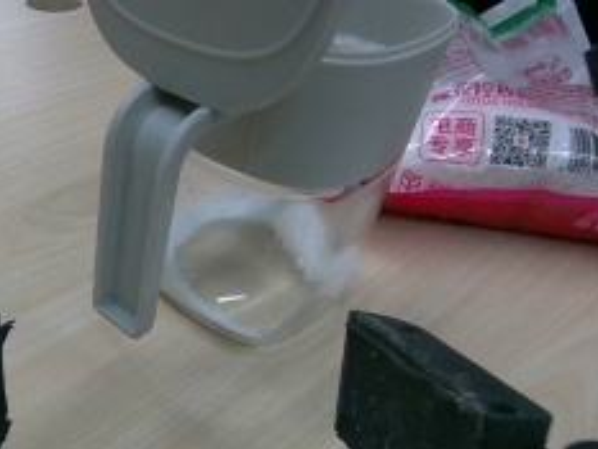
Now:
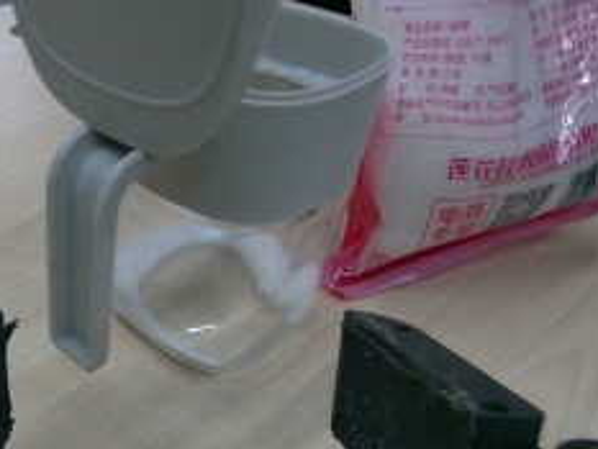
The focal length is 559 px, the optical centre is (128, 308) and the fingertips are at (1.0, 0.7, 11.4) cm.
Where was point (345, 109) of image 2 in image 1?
[411, 71]
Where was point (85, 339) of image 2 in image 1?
[132, 306]
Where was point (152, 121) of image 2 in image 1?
[225, 75]
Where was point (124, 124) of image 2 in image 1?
[192, 79]
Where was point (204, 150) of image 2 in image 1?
[274, 107]
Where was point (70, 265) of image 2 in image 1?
[125, 227]
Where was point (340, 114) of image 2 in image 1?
[405, 76]
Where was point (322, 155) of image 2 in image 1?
[384, 119]
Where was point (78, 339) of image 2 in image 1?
[122, 306]
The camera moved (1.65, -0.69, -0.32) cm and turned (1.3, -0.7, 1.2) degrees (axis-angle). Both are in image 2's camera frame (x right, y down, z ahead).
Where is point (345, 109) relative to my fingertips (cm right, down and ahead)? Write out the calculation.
Match in image 1: (411, 71)
Lens distortion: small
Corrected for the turn = (411, 71) rotated by (-1.3, 0.7, -1.2) degrees = (412, 79)
Disparity in x = 412 - 345 = 67 px
Pixels from centre = 412 - 128 = 284 px
Depth = (focal length · move right - pixels from centre · move ahead) / disparity = (559 · 1.65 - 284 · (-0.32)) / 67 = (922.35 - (-90.88)) / 67 = 1013.23 / 67 = 15.1 cm
Right of the camera = (x - centre x) · depth / focal length = (345 - 128) · 15.1 / 559 = 5.9 cm
Down from the camera = (y - centre y) · depth / focal length = (109 - 308) · 15.1 / 559 = -5.4 cm
From the fingertips = (right, down, depth) - fingertips = (5.9, -5.4, 15.1) - (1.0, 0.7, 11.4) = (4.9, -6.1, 3.7) cm
If I closed now, would that point be between the fingertips? no
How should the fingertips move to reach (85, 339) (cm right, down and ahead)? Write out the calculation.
Match in image 1: (132, 306)
Lens distortion: small
Corrected for the turn = (132, 306) rotated by (-1.3, 0.7, -1.2) degrees = (139, 319)
Disparity in x = 139 - 85 = 54 px
Pixels from centre = 139 - 128 = 11 px
Depth = (focal length · move right - pixels from centre · move ahead) / disparity = (559 · 1.65 - 11 · (-0.32)) / 54 = (922.35 - (-3.52)) / 54 = 925.87 / 54 = 17.1 cm
Right of the camera = (x - centre x) · depth / focal length = (85 - 128) · 17.1 / 559 = -1.3 cm
Down from the camera = (y - centre y) · depth / focal length = (339 - 308) · 17.1 / 559 = 0.9 cm
From the fingertips = (right, down, depth) - fingertips = (-1.3, 0.9, 17.1) - (1.0, 0.7, 11.4) = (-2.3, 0.2, 5.7) cm
If I closed now, would that point be between the fingertips? no
